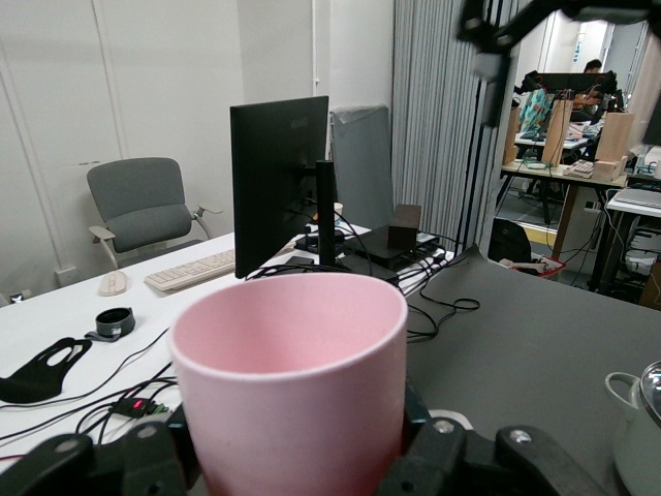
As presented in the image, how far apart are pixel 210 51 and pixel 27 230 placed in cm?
135.5

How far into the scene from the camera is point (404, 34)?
229.9 centimetres

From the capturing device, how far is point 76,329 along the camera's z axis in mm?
873

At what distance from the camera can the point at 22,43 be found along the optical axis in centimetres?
166.4

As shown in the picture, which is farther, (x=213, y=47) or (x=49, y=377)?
(x=213, y=47)

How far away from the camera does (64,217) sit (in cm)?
194.8

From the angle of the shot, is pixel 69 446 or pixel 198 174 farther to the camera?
pixel 198 174

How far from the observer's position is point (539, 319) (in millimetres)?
909

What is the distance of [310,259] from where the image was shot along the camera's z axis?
1.106 meters

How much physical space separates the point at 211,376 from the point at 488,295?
40.10 inches

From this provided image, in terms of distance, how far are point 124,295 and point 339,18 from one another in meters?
1.739

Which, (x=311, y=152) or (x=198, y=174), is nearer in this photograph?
(x=311, y=152)

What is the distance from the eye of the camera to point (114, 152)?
2.043 m

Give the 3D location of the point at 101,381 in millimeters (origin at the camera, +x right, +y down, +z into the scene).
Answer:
(-421, 235, 720)

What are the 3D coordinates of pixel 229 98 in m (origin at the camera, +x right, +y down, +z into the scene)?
(-0.644, -0.951, 2.468)

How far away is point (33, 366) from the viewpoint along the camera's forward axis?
75.7 cm

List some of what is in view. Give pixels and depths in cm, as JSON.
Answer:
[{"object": "cup", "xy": [294, 383], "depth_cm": 8.5}]

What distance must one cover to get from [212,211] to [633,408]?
1.913 m
